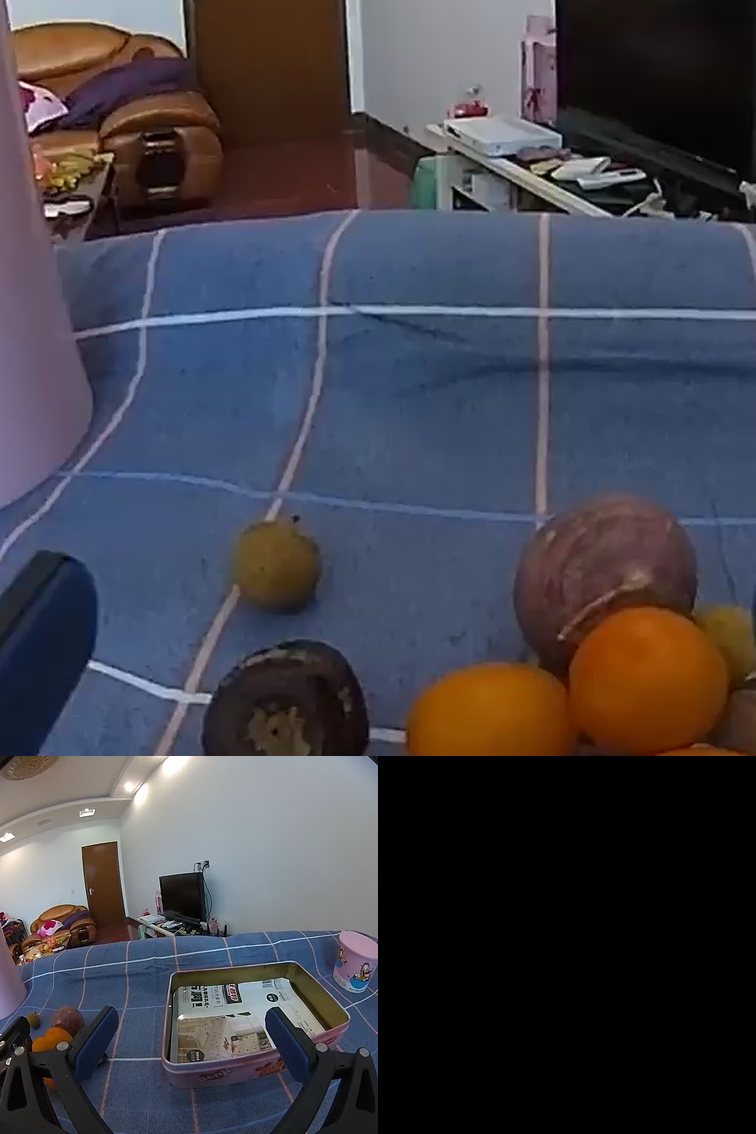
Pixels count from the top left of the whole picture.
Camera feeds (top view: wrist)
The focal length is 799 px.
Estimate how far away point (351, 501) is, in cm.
27.2
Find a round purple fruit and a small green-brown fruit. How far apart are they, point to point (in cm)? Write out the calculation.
Round purple fruit: at (608, 577), depth ~ 17.8 cm
Small green-brown fruit: at (277, 563), depth ~ 21.9 cm
Difference across the image ~ 8.6 cm
Depth difference = 21.9 - 17.8 = 4.1 cm
Straight-line distance = sqrt(difference across the image**2 + depth difference**2) = sqrt(8.6**2 + 4.1**2) = 9.5 cm
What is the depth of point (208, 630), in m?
0.215
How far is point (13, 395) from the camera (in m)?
0.273
